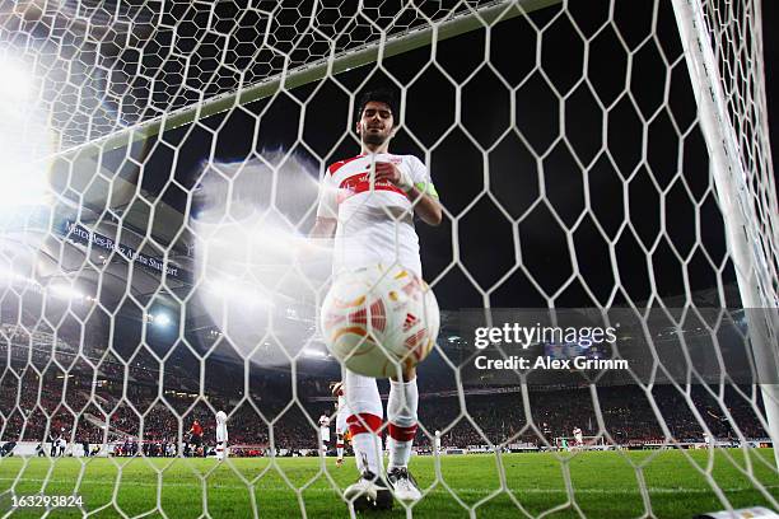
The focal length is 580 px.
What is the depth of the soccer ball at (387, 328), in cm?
142.1
